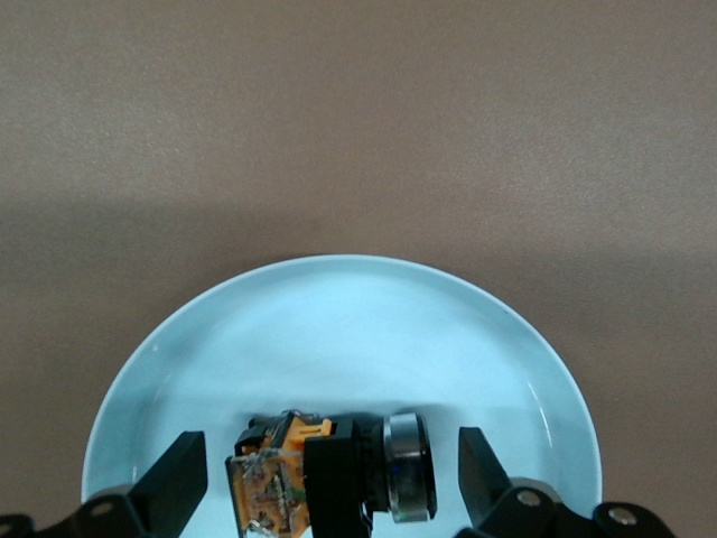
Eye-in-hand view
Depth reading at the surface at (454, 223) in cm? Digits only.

16

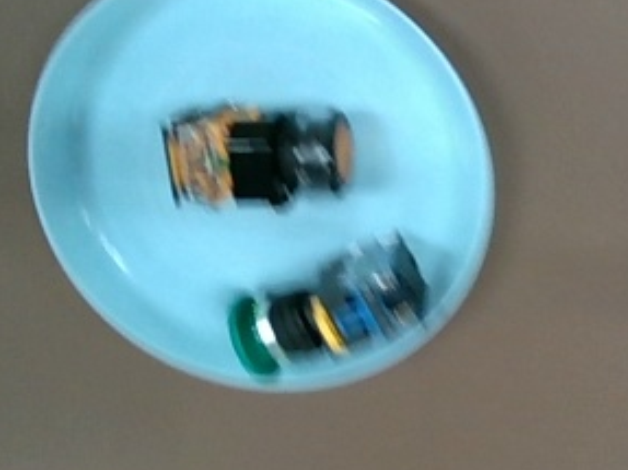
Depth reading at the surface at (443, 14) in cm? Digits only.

33

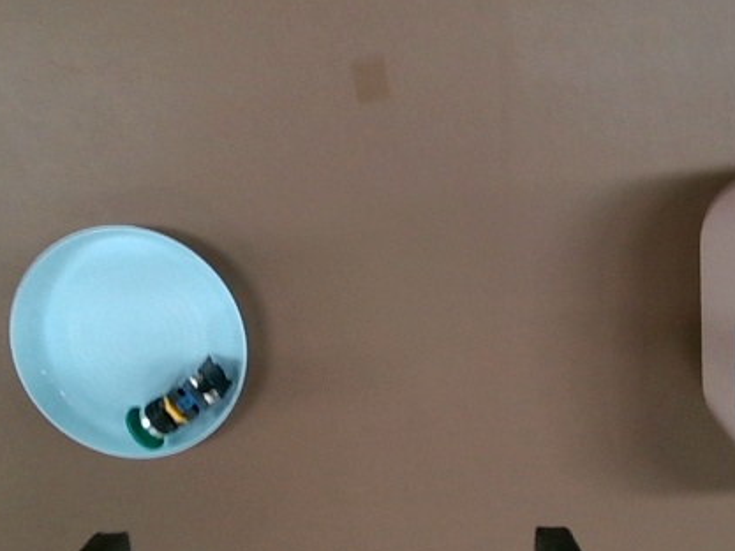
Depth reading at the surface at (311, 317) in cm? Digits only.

53

